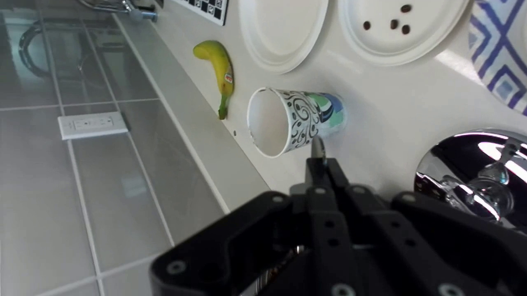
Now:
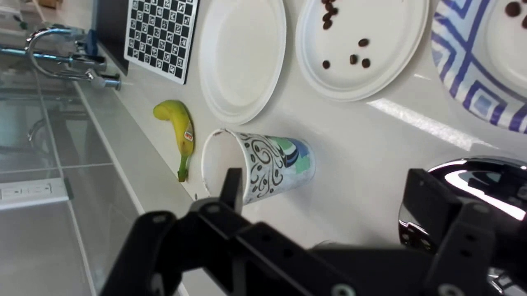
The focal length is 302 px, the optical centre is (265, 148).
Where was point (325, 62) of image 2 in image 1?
[366, 23]
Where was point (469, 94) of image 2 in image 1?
[495, 78]
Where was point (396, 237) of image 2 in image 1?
[412, 184]
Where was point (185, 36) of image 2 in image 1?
out of view
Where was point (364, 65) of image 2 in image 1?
[403, 32]
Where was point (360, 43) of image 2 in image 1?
[403, 9]
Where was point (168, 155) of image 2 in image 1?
[209, 94]
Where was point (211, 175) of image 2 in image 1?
[255, 124]
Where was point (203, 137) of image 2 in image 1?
[242, 81]
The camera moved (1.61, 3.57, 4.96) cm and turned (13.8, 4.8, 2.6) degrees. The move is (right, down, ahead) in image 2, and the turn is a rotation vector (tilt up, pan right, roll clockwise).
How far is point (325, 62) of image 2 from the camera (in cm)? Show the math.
In image 1: (366, 23)
Lens distortion: small
Without the rotation = (366, 23) rotated by (-13.8, -4.8, -2.6) degrees = (329, 100)
Shift in y = 100 − 62 = 38 px
Pixels from centre = 100 − 148 = -48 px
Depth = (focal length × move down − pixels from centre × move ahead) / shift = (302 × 3.57 − (-48) × 4.96) / 38 = (1078.14 − (-238.08)) / 38 = 1316.22 / 38 = 34.6 cm
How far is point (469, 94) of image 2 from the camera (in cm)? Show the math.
In image 1: (495, 78)
Lens distortion: small
Without the rotation = (495, 78) rotated by (-13.8, -4.8, -2.6) degrees = (450, 145)
Shift in y = 145 − 94 = 51 px
Pixels from centre = 145 − 148 = -3 px
Depth = (focal length × move down − pixels from centre × move ahead) / shift = (302 × 3.57 − (-3) × 4.96) / 51 = (1078.14 − (-14.88)) / 51 = 1093.02 / 51 = 21.4 cm
